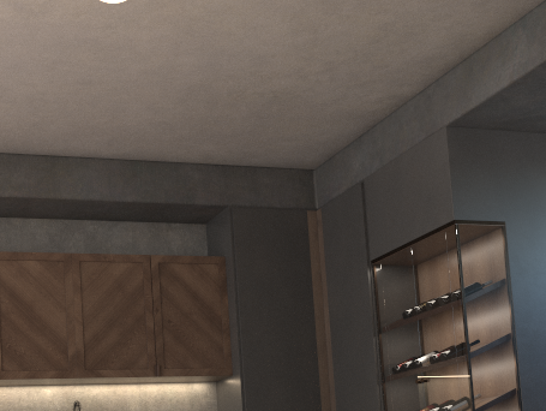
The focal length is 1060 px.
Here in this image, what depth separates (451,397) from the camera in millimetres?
6197

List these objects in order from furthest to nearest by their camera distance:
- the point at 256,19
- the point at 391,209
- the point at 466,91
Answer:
1. the point at 391,209
2. the point at 466,91
3. the point at 256,19

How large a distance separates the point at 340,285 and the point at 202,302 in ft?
3.22

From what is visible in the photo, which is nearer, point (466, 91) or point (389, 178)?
point (466, 91)

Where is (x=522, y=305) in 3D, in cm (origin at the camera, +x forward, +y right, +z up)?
(632, 146, -59)

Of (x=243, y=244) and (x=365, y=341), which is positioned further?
(x=243, y=244)

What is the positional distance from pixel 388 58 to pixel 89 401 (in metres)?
3.12

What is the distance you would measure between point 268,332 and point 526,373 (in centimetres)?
198

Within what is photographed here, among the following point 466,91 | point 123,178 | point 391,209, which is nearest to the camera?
point 466,91

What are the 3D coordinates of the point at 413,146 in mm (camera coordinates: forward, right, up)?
(6761, 858, 351)

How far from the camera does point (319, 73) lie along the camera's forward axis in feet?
20.8

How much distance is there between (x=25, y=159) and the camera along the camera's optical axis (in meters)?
7.16

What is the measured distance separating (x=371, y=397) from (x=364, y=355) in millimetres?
295

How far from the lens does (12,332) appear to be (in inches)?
273

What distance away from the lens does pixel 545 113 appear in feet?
21.0

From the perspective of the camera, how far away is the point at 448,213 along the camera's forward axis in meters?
6.35

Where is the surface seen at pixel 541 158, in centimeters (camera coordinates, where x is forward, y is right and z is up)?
(666, 161, 27)

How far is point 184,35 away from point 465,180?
1880mm

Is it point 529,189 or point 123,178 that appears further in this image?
point 123,178

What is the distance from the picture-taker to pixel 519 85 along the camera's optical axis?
5938mm

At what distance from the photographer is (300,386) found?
24.5 ft

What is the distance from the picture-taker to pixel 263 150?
7526 millimetres

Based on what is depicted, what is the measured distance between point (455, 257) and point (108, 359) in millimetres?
2451
